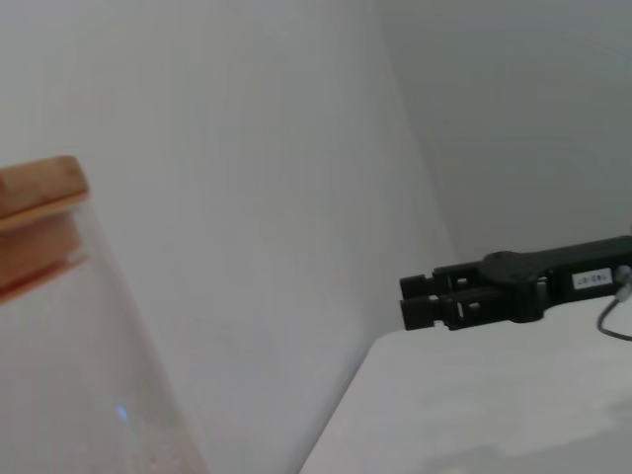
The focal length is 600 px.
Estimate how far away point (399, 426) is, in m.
0.59
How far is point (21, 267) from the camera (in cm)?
16.7
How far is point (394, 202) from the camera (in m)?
0.94
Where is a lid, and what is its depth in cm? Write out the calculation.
Pixel: (39, 197)
Endpoints: (32, 162), (46, 214)
Size in pixels = √((46 - 32)² + (214 - 162)²) = 54 px
True size ≈ 1.5 cm
Distance from the camera = focal length · true size / size in pixels = 600 · 1.5 / 54 = 16.7 cm
